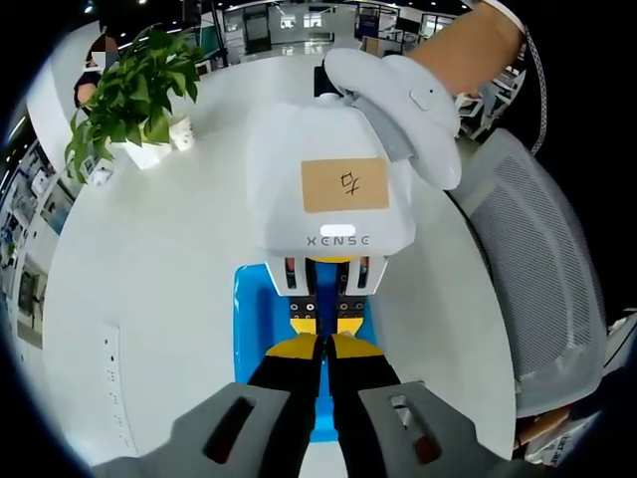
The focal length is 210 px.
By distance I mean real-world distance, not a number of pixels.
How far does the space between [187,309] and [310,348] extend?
20.5 cm

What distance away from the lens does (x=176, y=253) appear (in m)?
0.26

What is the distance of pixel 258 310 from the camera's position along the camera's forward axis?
0.21 metres

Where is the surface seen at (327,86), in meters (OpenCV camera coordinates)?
(0.002, -0.067, 0.074)

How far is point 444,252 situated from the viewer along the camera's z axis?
25.8 centimetres

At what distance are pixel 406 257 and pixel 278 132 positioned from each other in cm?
23.6

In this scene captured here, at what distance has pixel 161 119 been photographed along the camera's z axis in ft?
0.88

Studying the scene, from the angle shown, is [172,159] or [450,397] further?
[172,159]

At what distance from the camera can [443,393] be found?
0.533ft

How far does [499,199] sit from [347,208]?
1.171ft

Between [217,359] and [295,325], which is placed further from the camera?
[217,359]

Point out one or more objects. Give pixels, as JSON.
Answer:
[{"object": "mesh chair", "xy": [547, 270]}]

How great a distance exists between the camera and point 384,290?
0.23 m

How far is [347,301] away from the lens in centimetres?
15.4

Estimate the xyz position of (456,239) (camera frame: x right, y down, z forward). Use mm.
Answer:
(199, -1, 268)

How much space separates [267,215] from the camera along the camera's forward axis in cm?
6.2

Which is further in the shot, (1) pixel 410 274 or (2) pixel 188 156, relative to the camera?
(2) pixel 188 156

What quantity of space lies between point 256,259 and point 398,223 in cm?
22.1
